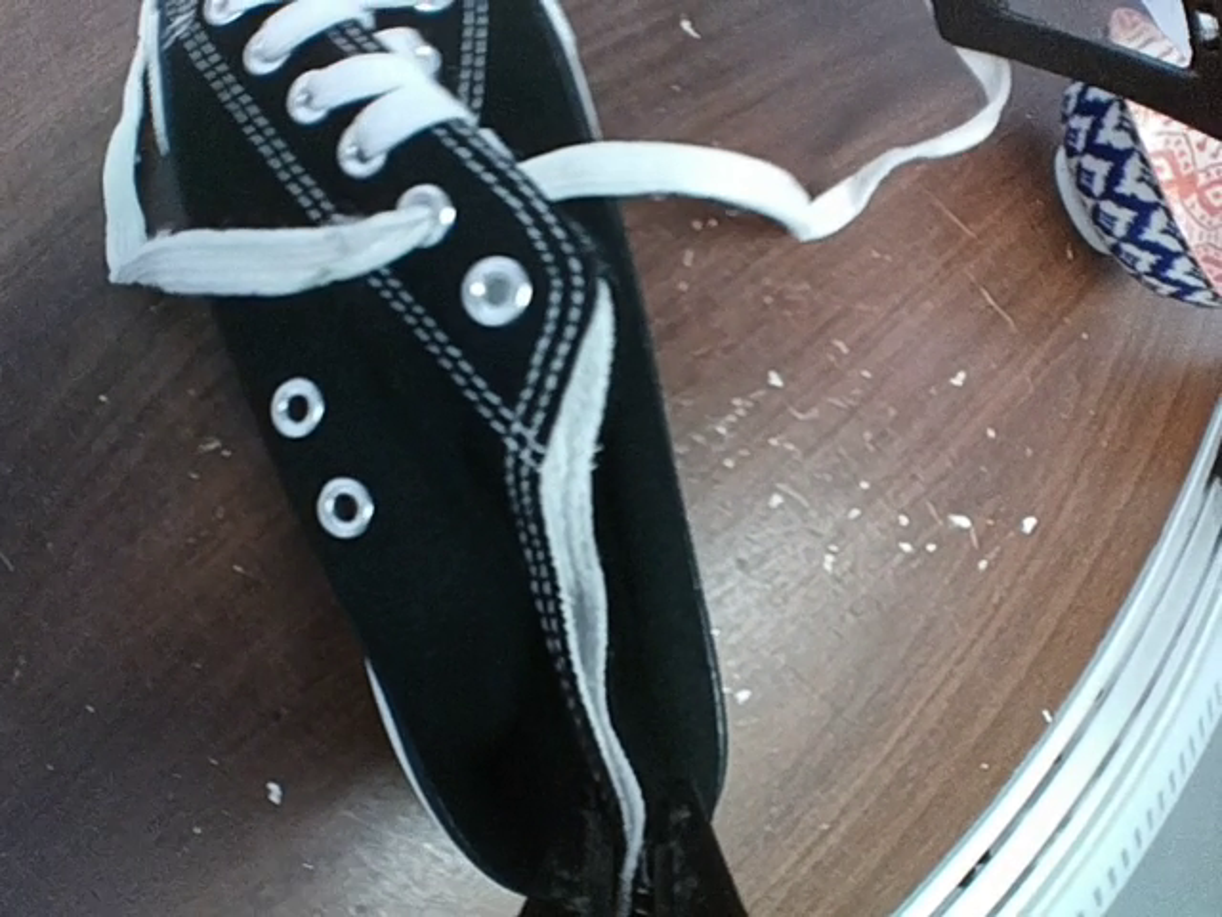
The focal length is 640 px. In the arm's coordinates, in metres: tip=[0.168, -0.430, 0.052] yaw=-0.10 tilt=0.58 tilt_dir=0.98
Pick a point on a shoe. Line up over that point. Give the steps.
Shoe: pixel (401, 239)
Where the gripper would land: (634, 811)
Error right in the image ~ -0.037 m
Error up in the image ~ 0.085 m
Image right, in the arm's axes = (cos(yaw), sin(yaw)) = (cos(-0.10), sin(-0.10)) = (0.995, -0.100)
Image up, in the arm's axes = (-sin(yaw), cos(yaw)) = (0.100, 0.995)
Move = error right * image right + error up * image up = -0.037 * (0.995, -0.100) + 0.085 * (0.100, 0.995) = (-0.028, 0.088) m
New position = tip + move = (0.168, -0.430) + (-0.028, 0.088) = (0.140, -0.342) m
Length of the move = sqrt((-0.028)**2 + 0.088**2) = 0.092 m
Already lined up (within 0.02 m)? 0.092 >= 0.02, so no
